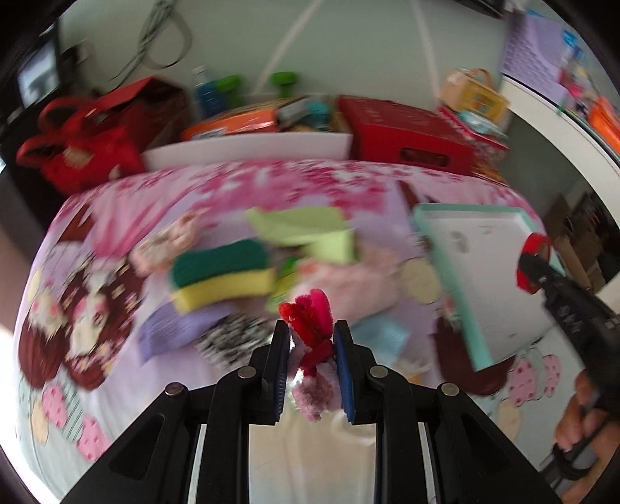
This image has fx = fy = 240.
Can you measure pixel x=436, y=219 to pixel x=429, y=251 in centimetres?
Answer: 7.8
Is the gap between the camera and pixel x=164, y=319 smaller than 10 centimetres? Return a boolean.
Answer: False
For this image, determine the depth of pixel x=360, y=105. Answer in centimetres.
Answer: 49.7
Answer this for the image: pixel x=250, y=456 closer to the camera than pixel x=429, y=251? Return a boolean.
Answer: True
